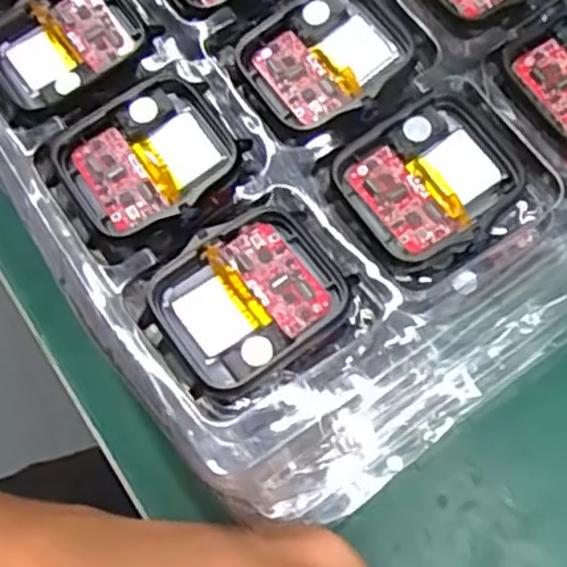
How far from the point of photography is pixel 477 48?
20.9 cm

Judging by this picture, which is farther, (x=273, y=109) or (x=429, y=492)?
(x=429, y=492)

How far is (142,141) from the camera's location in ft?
0.705

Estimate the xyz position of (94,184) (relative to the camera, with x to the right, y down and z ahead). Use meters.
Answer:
(-0.049, -0.026, 0.211)

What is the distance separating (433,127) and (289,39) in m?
0.048

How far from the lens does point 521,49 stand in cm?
20.9

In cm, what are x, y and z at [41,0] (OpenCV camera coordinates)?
(-6.9, -8.1, 23.0)

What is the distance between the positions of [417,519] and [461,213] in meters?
0.121

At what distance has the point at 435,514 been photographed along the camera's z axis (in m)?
0.270

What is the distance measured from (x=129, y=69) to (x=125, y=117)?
1.5 cm

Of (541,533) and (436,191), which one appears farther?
(541,533)

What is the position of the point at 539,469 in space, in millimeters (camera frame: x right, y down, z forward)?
(87, 63, 267)

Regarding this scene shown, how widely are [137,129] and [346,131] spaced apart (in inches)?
2.21

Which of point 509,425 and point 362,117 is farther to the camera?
point 509,425

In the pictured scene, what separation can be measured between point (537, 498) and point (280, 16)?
176 mm

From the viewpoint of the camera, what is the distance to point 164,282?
197mm

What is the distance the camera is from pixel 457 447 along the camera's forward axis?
27.4 cm

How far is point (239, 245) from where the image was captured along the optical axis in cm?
19.9

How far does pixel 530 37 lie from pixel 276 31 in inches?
2.71

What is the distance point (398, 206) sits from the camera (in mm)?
199

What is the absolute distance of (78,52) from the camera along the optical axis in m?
0.225
